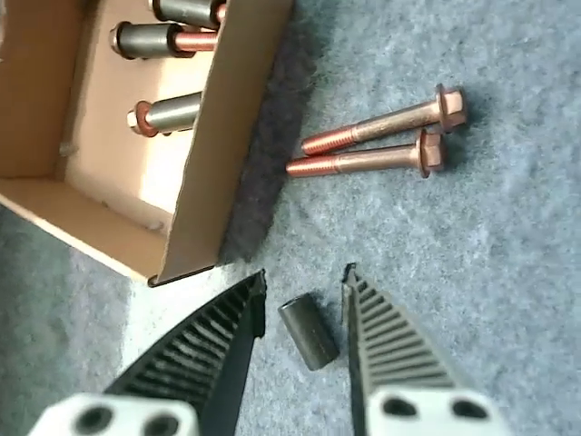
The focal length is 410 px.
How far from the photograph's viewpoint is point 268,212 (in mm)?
220

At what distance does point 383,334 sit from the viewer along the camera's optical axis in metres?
0.099

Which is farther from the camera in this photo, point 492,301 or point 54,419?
point 492,301

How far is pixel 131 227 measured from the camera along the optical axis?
24.9 centimetres

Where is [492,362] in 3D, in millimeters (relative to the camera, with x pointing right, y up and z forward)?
(87, -62, 177)

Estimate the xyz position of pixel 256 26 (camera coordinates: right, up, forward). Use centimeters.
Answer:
(-1.5, 8.7, 18.8)

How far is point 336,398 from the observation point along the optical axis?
210mm

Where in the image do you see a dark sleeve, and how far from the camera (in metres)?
(309, 331), 0.199 metres

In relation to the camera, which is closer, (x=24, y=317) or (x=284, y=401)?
(x=284, y=401)

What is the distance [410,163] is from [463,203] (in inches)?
1.14

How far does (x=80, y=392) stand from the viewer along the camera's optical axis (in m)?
0.302

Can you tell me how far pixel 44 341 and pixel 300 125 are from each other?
0.264 m

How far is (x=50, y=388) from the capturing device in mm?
317

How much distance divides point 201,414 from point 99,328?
0.244m

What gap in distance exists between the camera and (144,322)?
26.7 centimetres

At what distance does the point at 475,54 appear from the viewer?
171 mm

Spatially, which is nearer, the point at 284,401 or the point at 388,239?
the point at 388,239

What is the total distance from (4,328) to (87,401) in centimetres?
33.9
